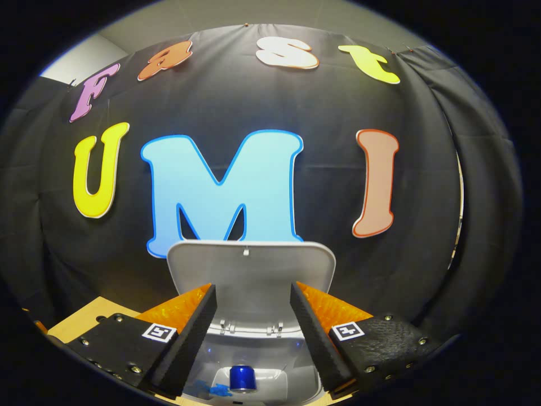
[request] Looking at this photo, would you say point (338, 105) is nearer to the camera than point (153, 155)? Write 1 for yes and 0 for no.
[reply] 0
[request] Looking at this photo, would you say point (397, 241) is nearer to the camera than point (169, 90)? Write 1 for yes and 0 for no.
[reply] 0
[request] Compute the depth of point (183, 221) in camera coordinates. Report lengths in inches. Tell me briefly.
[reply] 13.2 inches.
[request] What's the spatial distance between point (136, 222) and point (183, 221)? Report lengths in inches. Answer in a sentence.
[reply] They're about 5.4 inches apart.
